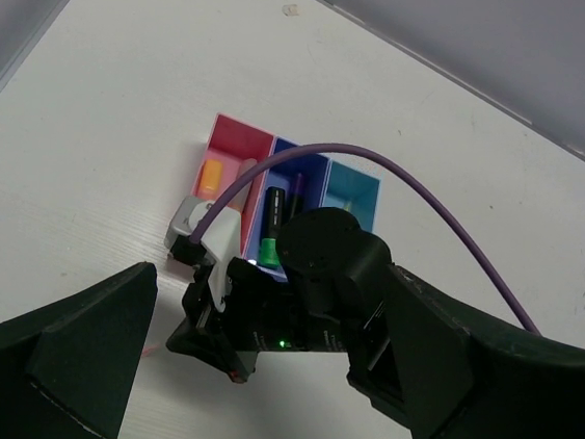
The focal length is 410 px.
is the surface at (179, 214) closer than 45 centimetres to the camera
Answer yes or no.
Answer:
Yes.
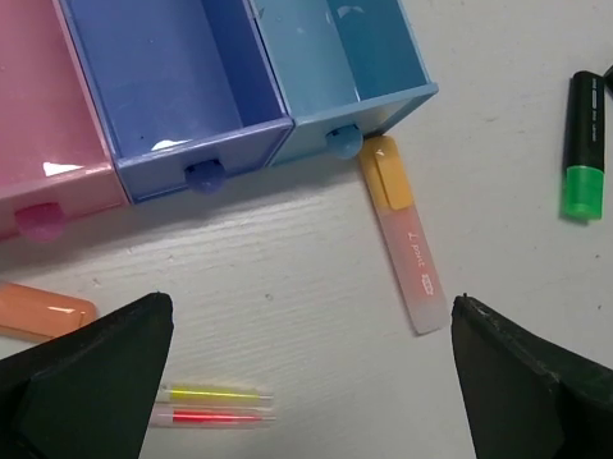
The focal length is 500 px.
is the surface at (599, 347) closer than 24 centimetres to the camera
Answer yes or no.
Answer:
No.
